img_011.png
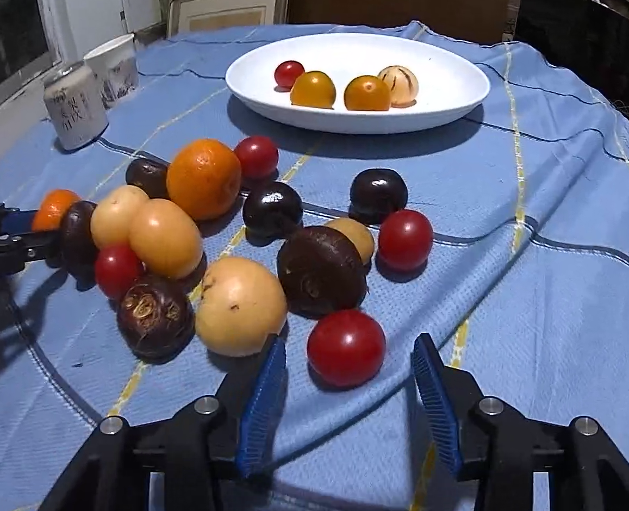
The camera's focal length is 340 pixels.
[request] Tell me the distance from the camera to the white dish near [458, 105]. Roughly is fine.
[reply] 21 centimetres
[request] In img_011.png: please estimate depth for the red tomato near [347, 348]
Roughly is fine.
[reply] 12 centimetres
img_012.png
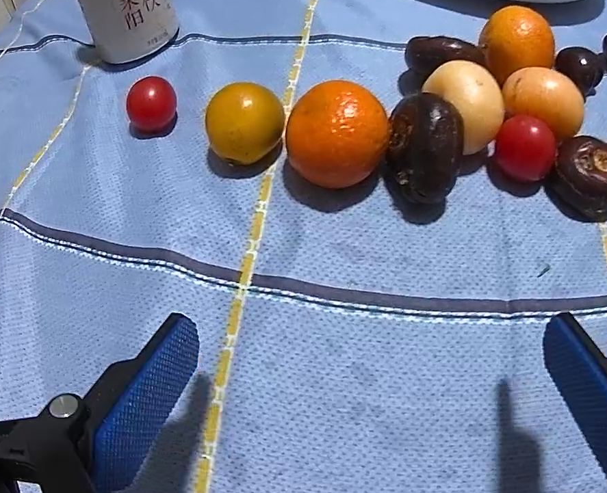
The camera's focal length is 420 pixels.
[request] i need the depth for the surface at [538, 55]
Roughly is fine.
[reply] 17 centimetres
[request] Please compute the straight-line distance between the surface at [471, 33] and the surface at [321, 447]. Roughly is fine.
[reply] 26 centimetres
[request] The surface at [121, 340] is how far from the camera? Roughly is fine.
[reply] 16 centimetres
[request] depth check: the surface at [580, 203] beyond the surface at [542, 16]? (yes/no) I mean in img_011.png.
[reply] no
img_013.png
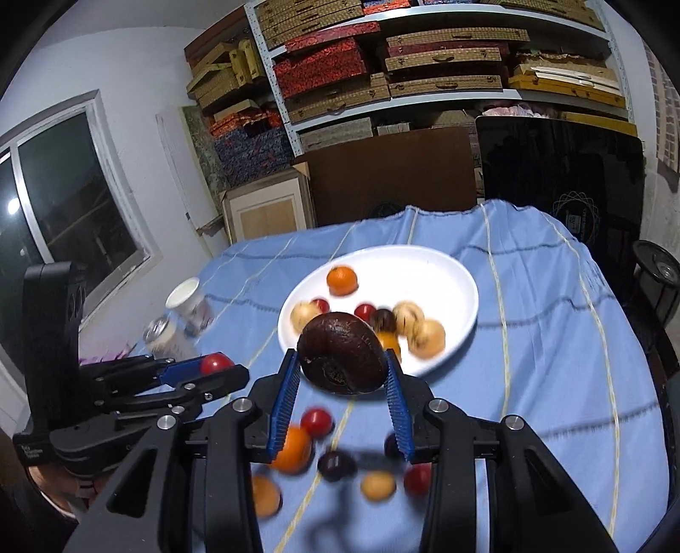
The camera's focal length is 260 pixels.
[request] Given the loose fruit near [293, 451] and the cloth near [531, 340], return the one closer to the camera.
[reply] the loose fruit
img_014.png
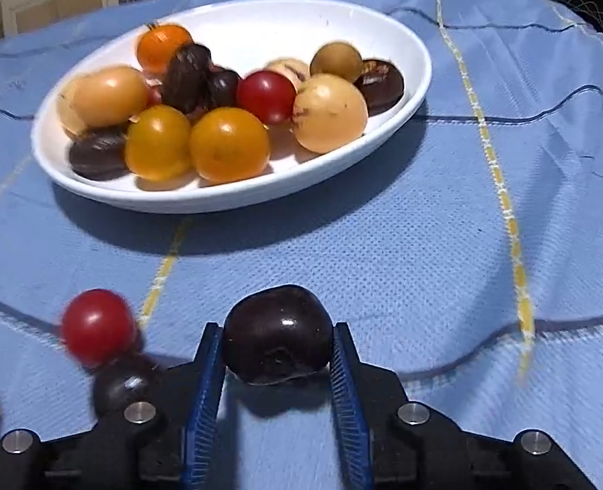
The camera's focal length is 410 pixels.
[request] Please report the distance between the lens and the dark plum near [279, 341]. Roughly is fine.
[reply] 11 centimetres
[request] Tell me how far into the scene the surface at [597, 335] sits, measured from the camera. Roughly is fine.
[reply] 14 centimetres
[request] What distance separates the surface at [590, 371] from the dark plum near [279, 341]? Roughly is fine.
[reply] 12 centimetres
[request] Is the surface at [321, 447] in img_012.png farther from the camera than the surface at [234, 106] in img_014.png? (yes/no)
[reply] no
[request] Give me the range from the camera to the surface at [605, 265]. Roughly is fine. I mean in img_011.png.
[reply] 15 centimetres
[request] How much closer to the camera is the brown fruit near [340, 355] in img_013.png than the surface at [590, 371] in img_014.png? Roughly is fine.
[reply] 3 centimetres
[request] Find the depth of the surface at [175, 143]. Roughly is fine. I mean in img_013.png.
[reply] 115 centimetres
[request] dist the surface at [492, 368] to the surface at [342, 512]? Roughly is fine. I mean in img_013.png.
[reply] 20 centimetres
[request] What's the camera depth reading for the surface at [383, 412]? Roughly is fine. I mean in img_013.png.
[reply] 23 centimetres
